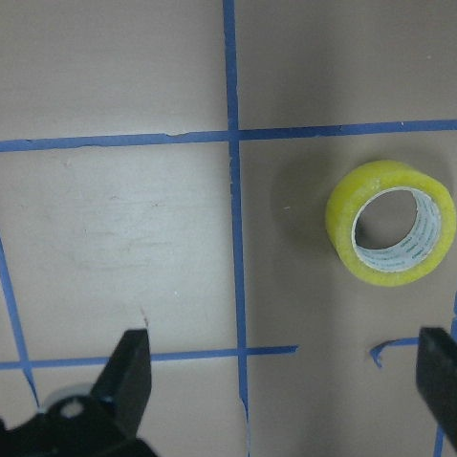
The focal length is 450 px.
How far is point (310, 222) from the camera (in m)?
0.448
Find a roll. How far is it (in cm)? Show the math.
Position in the image: (401, 263)
Edge pixels: (331, 194), (445, 254)
Span in pixels = √((445 - 331)² + (254 - 194)²) = 129 px
Actual span ≈ 11.9 cm
Distance from the camera = focal length · actual span / span in pixels = 450 · 11.9 / 129 = 41.5 cm
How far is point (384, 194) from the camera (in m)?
0.443
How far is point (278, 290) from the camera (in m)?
0.470
